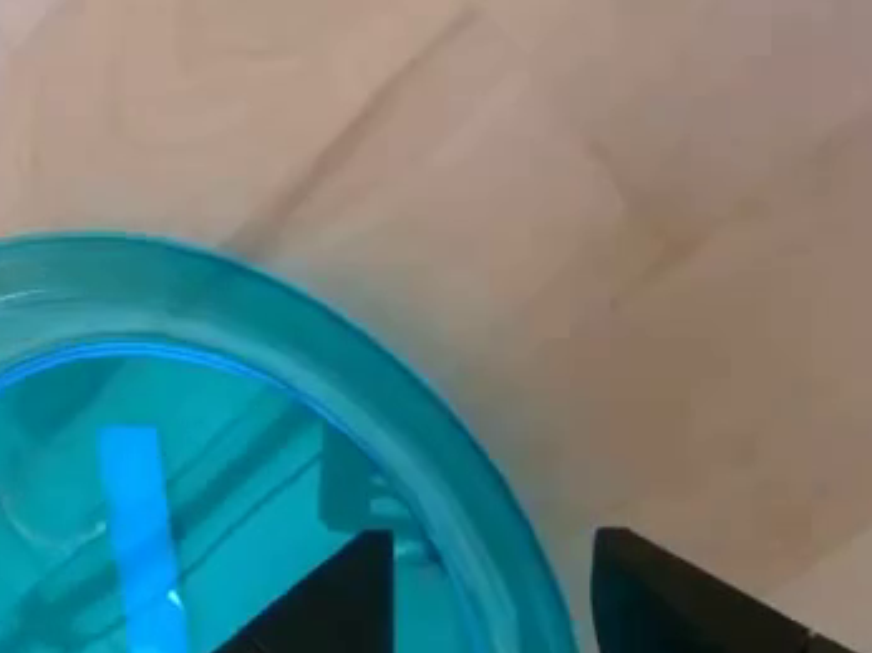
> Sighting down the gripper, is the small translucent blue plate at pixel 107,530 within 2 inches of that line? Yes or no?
no
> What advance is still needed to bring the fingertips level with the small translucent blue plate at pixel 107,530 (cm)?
3.1 centimetres
